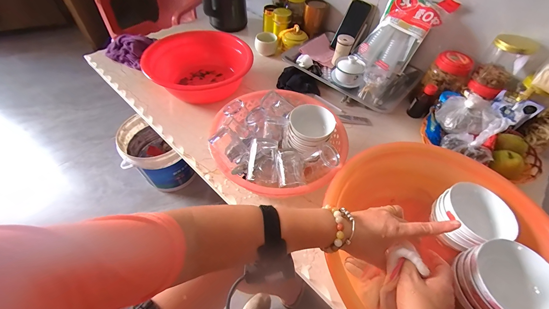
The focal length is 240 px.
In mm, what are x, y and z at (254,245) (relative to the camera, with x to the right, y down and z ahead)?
(-24, 109, 290)

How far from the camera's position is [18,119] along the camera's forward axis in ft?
3.831

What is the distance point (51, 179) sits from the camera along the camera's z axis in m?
1.074

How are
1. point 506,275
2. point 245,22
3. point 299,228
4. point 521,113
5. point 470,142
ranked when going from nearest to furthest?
point 299,228
point 506,275
point 470,142
point 521,113
point 245,22

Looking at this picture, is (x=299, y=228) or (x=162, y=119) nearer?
(x=299, y=228)

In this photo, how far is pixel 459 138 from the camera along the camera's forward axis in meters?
0.524

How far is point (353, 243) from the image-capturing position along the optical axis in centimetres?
31.7

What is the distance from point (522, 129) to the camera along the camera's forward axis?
2.047ft

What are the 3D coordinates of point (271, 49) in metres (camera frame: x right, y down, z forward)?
(-0.012, -0.373, 0.856)

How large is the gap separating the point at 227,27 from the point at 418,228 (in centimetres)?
94.3

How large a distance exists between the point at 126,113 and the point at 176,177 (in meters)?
0.513

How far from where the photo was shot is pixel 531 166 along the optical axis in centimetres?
55.5

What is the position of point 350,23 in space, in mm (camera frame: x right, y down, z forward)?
(257, -442, 811)

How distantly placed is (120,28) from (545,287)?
1656 millimetres

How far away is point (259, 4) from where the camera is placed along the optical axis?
1.213 meters

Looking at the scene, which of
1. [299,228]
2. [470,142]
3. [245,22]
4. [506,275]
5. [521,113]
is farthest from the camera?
[245,22]

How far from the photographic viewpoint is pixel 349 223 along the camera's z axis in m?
0.319

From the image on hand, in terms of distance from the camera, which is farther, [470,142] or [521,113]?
[521,113]

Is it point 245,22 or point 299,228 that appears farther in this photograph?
point 245,22

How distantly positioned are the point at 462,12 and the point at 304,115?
0.533 metres

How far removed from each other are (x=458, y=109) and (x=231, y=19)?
0.822 meters

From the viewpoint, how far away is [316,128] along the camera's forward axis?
0.507 meters

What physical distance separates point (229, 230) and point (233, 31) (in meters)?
0.922
